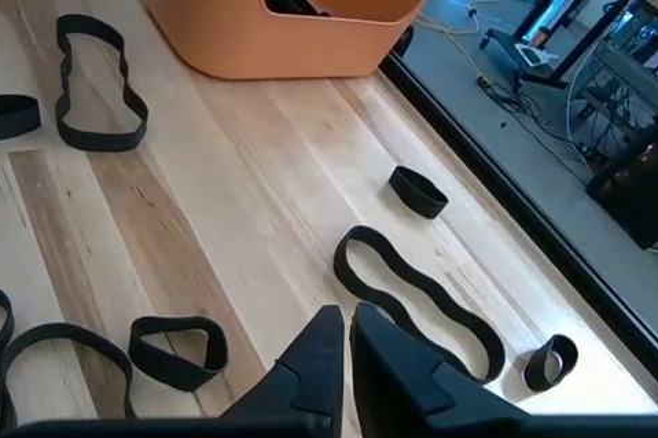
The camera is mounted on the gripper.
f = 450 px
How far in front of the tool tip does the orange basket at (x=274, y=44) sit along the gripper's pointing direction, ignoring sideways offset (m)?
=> 0.325 metres
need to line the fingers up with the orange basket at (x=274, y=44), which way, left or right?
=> left
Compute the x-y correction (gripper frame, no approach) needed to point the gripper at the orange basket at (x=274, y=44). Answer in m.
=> 0.041 metres left; 0.085 metres up
